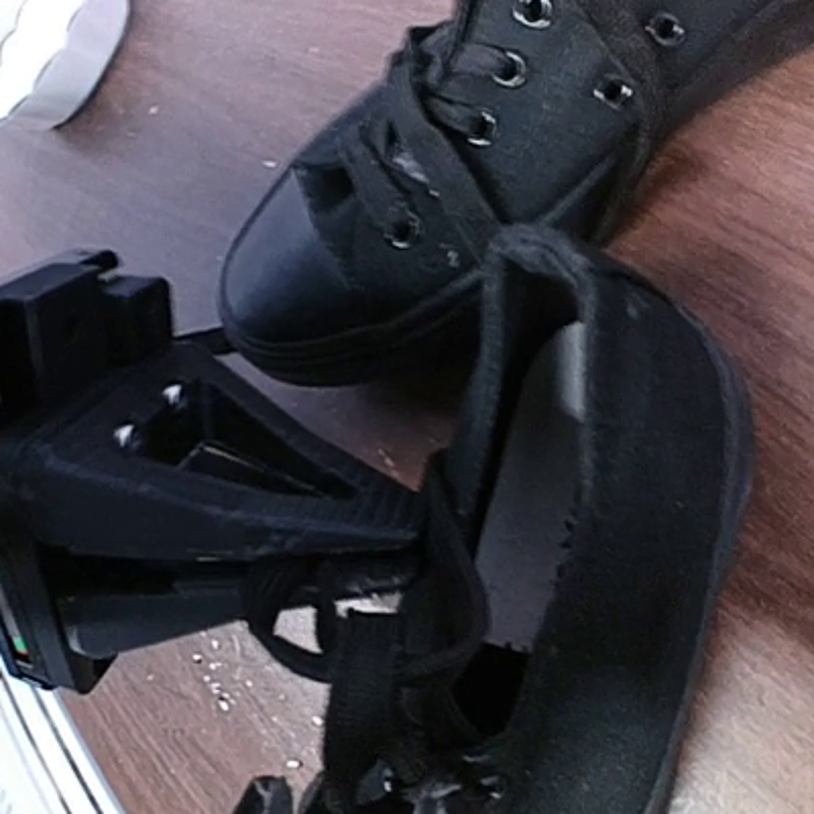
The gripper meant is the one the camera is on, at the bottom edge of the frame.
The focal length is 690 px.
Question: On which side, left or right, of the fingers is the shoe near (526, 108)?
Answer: right

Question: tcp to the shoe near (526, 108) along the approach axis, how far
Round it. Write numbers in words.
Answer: ten centimetres

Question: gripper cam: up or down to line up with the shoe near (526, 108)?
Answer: up

